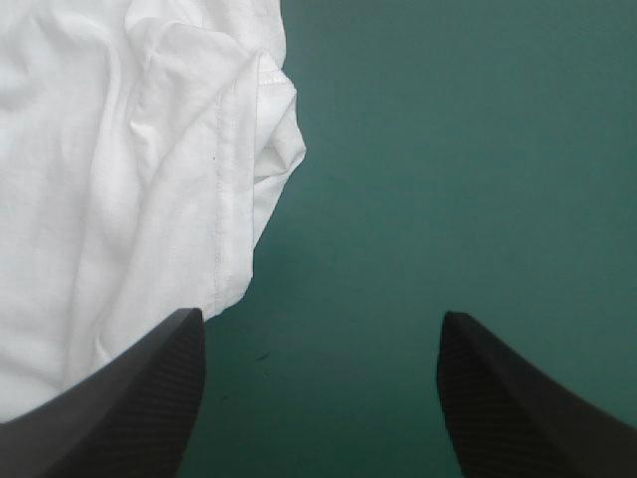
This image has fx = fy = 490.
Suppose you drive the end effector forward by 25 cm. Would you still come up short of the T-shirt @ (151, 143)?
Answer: no
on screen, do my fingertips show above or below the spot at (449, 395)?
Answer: above
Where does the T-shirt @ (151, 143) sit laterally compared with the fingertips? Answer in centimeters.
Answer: left by 9.3 cm
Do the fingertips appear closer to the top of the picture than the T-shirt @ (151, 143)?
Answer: no
